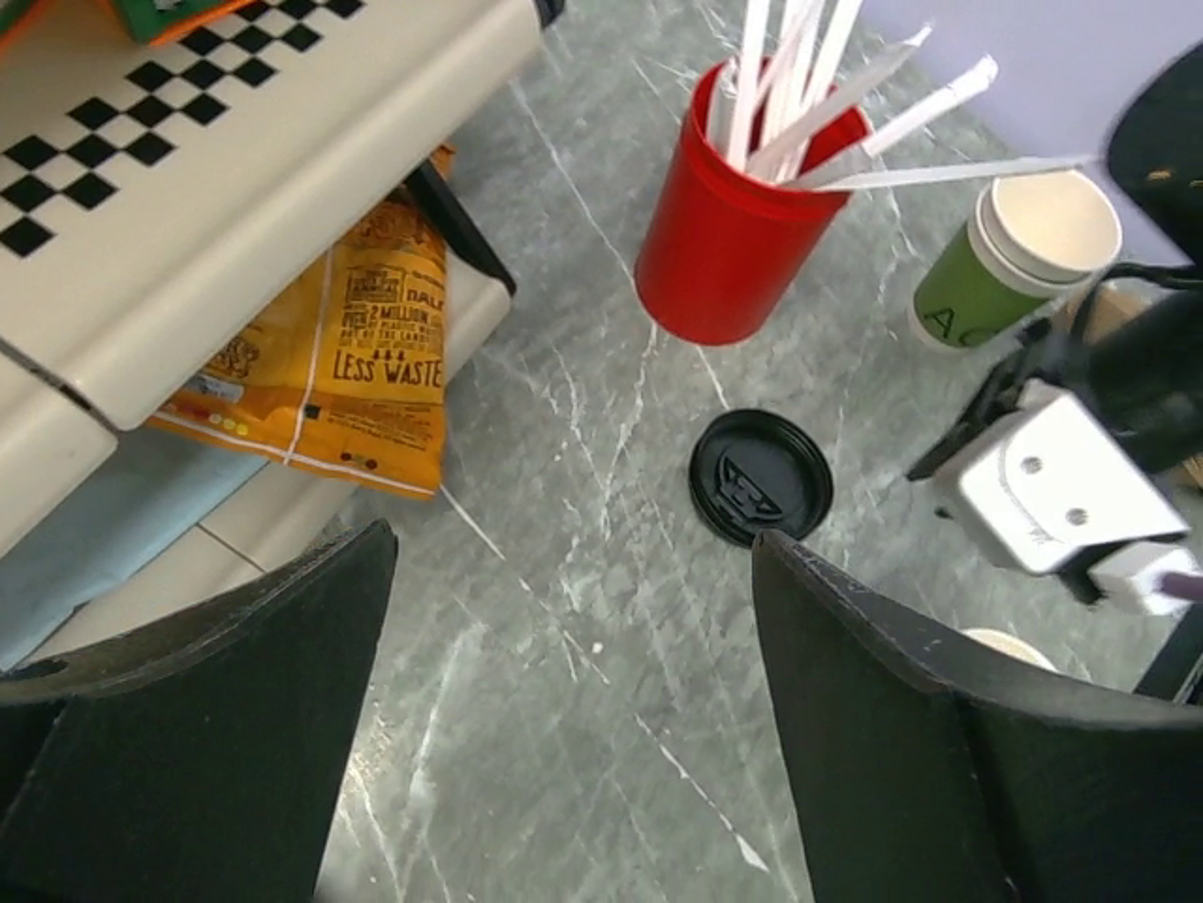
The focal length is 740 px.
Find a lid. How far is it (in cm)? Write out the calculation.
Location: (762, 476)
Edges: (688, 488), (827, 463)
Apparent size = √((827 - 688)² + (488 - 463)²) = 141 px
Actual size ≈ 9.5 cm
Depth = focal length × actual size / apparent size = 740 × 9.5 / 141 = 49.9 cm
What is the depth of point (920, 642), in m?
0.09
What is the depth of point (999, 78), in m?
0.69
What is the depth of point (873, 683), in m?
0.09
